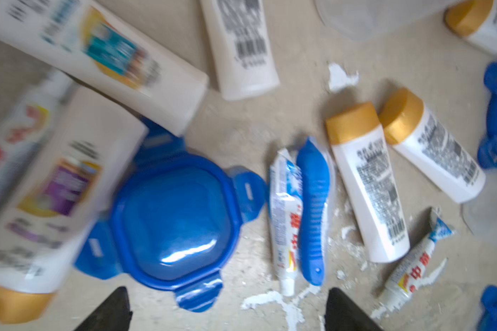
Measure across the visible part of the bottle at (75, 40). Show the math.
True size ≈ 3.7 cm
Edge pixels: (59, 68), (97, 3)
Size in pixels = sqrt((97 - 59)^2 + (68 - 3)^2) = 75 px
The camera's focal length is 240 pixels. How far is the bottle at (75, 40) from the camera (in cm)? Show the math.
Depth = focal length * true size / size in pixels = 240 * 3.7 / 75 = 11.8 cm
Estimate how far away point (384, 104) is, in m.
0.207
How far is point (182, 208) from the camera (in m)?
0.157
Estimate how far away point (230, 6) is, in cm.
13.5
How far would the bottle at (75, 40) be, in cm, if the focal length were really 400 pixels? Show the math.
Depth = focal length * true size / size in pixels = 400 * 3.7 / 75 = 19.7 cm
